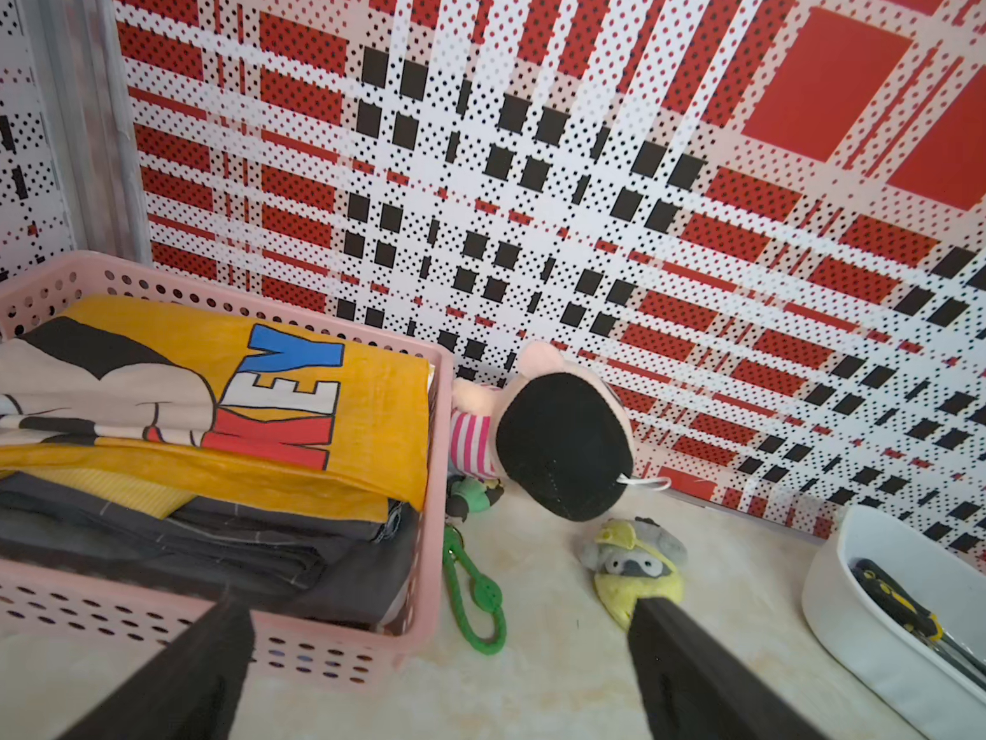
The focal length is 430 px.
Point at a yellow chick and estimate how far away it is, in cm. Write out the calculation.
Pixel: (634, 555)
Opposite edges: (595, 587), (679, 541)
Size in the image = sqrt((679 - 595)**2 + (587 - 541)**2) = 96 px
Physical size ~ 7.1 cm
Distance from the camera = focal length * physical size / size in the image = 430 * 7.1 / 96 = 31.8 cm
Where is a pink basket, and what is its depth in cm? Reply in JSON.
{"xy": [35, 598], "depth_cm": 20.6}
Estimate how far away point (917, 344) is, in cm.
38.4
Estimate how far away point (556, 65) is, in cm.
31.6
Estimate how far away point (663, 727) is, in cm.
8.4
